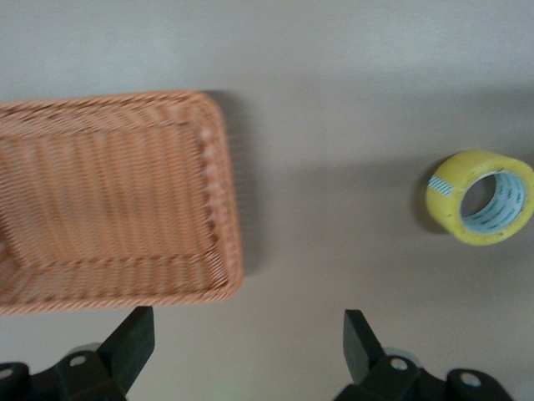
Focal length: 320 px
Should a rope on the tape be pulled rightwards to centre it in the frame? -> No.
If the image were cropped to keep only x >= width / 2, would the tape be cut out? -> No.
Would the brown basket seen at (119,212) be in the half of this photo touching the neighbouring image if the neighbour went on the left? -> Yes.
